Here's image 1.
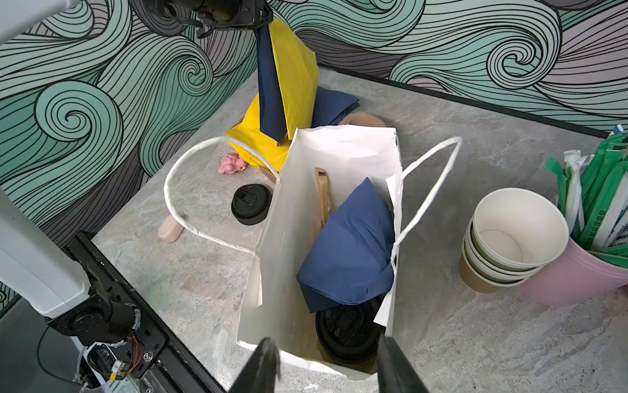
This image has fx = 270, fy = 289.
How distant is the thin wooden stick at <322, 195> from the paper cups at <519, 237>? 10.4 inches
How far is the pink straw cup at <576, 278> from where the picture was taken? 11.8 inches
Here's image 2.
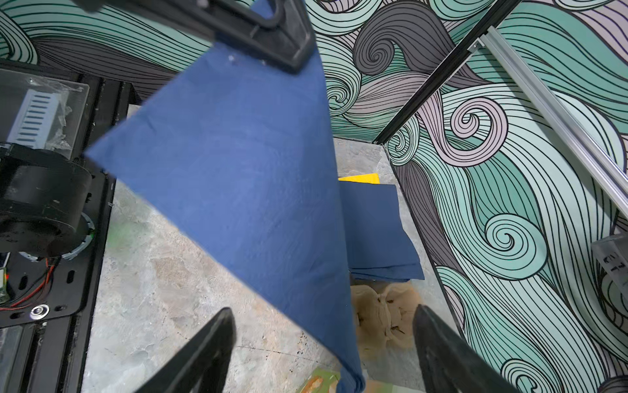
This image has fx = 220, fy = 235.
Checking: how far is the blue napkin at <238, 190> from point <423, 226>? 28.8 inches
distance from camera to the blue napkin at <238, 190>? 2.9 inches
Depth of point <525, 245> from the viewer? 19.7 inches
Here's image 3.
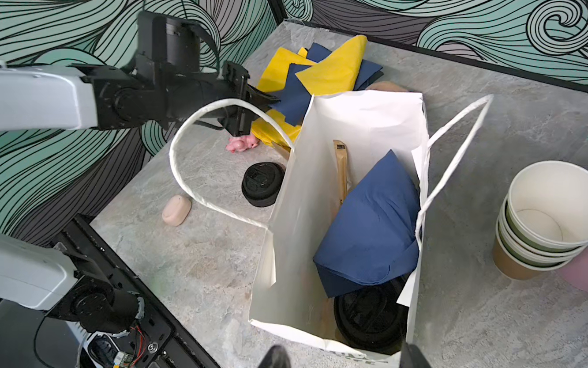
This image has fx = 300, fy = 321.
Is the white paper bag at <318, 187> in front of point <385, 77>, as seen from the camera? yes
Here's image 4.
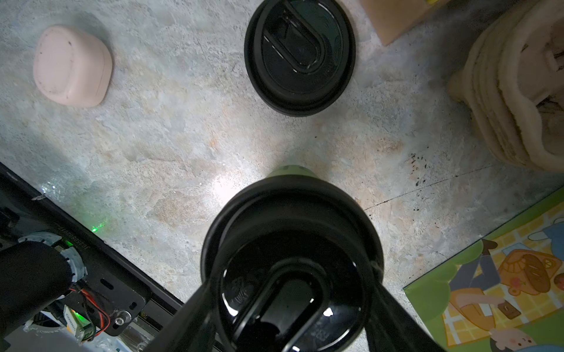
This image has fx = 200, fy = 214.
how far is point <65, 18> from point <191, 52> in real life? 4.3 inches
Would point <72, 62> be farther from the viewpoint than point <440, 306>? no
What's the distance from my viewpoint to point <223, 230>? 3.6 inches
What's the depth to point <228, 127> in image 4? 7.4 inches
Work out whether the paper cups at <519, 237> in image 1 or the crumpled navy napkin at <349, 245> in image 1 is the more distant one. the paper cups
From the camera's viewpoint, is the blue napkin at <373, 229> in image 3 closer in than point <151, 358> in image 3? yes
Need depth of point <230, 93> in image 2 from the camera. 3.0 inches
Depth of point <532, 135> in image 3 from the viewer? 18.5 inches
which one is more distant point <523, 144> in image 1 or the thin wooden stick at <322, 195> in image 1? point <523, 144> in image 1
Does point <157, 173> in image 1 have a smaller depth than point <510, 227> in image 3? no
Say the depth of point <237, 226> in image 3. 23.5 inches
